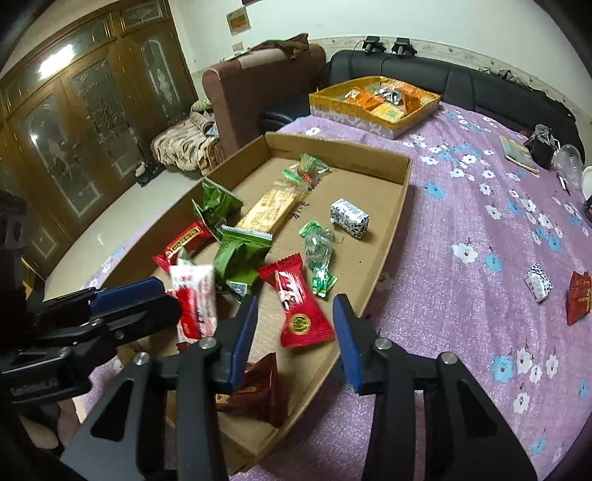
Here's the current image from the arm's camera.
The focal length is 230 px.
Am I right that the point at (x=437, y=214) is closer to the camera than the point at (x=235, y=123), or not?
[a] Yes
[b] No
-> [a]
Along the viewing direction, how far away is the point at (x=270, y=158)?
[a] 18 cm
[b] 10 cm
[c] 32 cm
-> [c]
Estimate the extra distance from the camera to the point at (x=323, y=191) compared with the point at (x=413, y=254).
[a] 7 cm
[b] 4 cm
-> [a]
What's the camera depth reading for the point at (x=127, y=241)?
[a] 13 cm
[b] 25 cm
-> [b]
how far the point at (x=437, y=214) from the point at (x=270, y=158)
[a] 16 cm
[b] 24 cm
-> [b]
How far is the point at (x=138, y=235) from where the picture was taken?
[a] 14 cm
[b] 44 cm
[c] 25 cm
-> [c]
